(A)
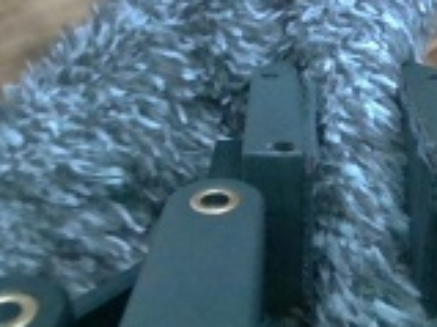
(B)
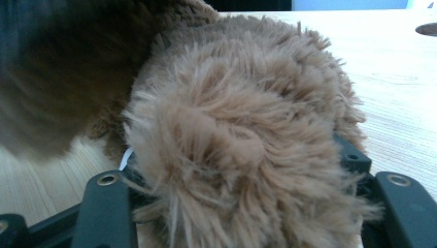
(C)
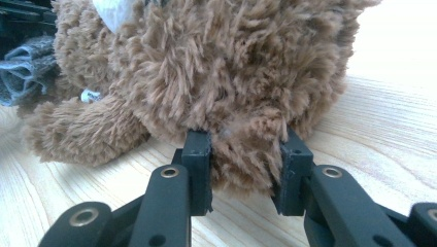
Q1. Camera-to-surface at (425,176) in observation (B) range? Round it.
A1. 5 inches

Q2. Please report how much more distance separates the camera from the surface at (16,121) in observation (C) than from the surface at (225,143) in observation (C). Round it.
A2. 11 inches

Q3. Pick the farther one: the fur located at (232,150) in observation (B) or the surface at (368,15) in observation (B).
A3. The surface at (368,15) in observation (B)

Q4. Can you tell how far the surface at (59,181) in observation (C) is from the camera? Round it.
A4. 8 inches

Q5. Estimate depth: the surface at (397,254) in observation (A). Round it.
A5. 3 inches

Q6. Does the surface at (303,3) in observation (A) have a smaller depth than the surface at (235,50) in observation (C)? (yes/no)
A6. No

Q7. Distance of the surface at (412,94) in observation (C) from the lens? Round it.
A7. 5 inches

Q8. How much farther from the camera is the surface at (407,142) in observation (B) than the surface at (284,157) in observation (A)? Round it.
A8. 3 inches

